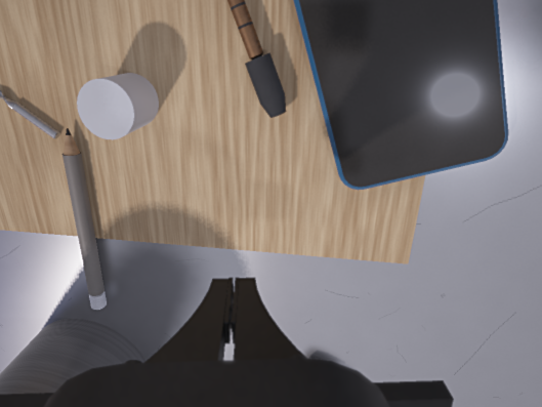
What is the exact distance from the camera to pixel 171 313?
0.741 feet

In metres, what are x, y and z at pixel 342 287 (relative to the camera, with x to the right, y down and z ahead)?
(0.038, 0.045, 0.203)

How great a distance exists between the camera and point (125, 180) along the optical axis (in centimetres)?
19.2

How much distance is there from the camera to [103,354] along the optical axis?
22.1cm

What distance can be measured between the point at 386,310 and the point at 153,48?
0.17m

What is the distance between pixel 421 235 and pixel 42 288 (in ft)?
0.73

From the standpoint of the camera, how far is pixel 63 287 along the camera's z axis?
22.8cm

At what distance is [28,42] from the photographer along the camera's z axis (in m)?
0.17

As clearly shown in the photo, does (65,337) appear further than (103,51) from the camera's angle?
Yes

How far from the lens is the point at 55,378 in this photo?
198 mm

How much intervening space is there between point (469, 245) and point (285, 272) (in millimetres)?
92

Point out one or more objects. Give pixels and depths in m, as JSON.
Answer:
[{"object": "pen", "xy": [83, 221], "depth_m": 0.196}, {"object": "plug", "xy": [259, 63], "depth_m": 0.151}, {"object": "cap", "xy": [117, 105], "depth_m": 0.150}, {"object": "phone", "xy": [403, 62], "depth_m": 0.147}]

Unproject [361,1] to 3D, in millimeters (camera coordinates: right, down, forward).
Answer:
(33, -75, 141)

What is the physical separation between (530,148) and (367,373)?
149 millimetres

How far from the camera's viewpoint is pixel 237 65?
16.3cm

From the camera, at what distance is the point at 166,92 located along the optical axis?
0.562ft

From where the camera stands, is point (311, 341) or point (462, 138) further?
point (311, 341)
